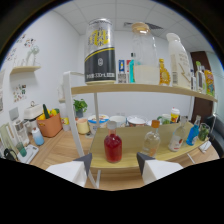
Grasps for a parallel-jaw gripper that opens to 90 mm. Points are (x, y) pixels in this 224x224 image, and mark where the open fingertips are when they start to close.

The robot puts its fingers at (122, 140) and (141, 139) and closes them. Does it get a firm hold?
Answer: No

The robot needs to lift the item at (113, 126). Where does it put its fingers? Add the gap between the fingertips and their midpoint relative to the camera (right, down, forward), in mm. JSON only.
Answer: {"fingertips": [[103, 137], [121, 137]], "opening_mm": 35, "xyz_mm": [0, 48, 164]}

